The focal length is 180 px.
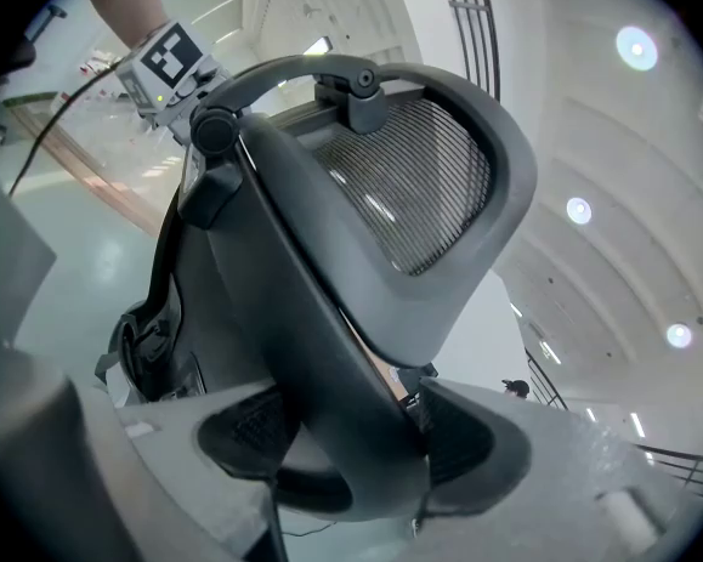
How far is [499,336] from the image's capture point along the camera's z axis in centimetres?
302.1

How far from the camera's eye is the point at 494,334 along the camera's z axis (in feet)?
10.12

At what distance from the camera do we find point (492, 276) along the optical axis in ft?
11.92

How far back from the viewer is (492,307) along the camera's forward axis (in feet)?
10.91

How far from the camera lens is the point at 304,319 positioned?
19.1 centimetres

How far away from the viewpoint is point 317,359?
19.0 cm

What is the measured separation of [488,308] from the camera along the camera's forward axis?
10.987ft

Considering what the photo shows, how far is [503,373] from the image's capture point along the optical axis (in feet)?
8.82
